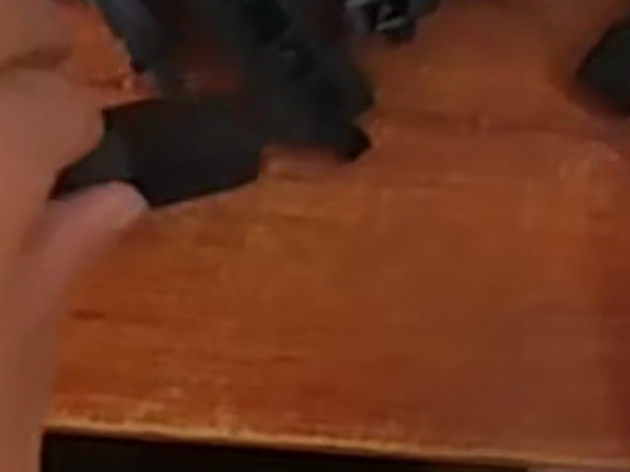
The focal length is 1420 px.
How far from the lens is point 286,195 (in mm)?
268

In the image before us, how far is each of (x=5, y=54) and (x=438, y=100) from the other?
9.2cm

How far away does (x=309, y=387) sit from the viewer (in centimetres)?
26.5

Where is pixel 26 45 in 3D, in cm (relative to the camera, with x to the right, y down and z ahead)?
(-4.3, -2.9, 22.1)

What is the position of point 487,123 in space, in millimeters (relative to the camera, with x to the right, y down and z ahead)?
(33, -22, 273)

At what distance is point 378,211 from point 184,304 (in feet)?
0.132

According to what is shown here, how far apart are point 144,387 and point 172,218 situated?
0.031 meters

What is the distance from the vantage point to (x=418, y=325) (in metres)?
0.268

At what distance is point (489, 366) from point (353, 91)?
58 millimetres

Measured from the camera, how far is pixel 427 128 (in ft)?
0.895

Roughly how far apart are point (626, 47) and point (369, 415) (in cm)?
8.6

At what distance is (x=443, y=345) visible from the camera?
26.7 cm

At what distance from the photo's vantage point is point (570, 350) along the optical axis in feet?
0.875

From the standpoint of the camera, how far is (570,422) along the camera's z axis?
0.266m

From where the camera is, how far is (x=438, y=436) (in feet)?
0.872

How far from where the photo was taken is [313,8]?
258mm

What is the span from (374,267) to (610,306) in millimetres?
46

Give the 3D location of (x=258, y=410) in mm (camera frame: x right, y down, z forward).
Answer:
(-10, 32, 264)
